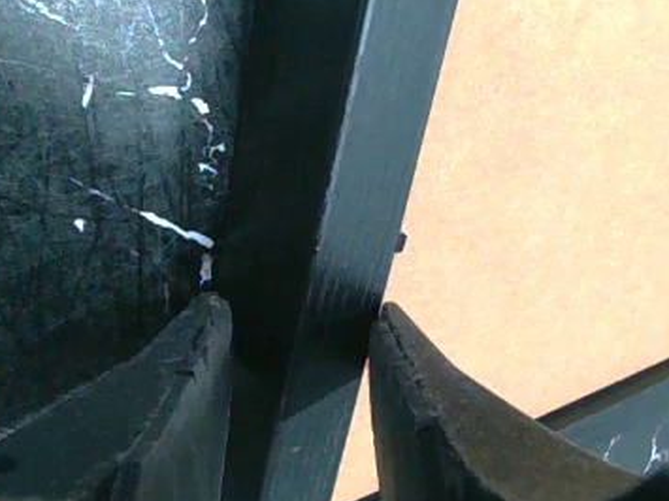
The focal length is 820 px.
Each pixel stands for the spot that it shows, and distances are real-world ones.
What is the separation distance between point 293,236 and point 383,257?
0.018 metres

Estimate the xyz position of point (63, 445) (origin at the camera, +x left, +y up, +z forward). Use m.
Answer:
(0.026, -0.019, 0.079)

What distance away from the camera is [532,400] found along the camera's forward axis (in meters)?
0.220

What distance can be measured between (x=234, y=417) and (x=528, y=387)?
95 mm

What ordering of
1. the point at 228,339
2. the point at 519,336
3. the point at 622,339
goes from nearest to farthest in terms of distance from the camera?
the point at 228,339 → the point at 519,336 → the point at 622,339

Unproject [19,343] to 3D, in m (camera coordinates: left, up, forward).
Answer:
(0.051, -0.015, 0.131)

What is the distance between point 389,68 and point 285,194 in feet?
0.086

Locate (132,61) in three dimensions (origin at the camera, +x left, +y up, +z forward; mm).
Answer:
(30, 28, 119)

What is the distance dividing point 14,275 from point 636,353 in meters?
0.189

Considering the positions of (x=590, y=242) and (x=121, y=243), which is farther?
(x=590, y=242)

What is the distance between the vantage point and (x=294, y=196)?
0.421ft

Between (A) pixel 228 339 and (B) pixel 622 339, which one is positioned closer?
(A) pixel 228 339

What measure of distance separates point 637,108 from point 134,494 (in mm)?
159

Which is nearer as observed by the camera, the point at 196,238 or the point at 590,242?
the point at 196,238

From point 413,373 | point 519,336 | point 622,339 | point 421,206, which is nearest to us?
point 413,373

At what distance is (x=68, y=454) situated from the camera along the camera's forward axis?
0.251ft

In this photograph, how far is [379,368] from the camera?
0.392 ft

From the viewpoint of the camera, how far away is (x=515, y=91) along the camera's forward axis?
0.516 feet

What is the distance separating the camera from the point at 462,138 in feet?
0.504

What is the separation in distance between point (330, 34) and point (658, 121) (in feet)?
0.372

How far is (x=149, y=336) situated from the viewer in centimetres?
14.8

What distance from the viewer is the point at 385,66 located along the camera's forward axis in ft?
0.390

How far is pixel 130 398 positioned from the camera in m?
0.094
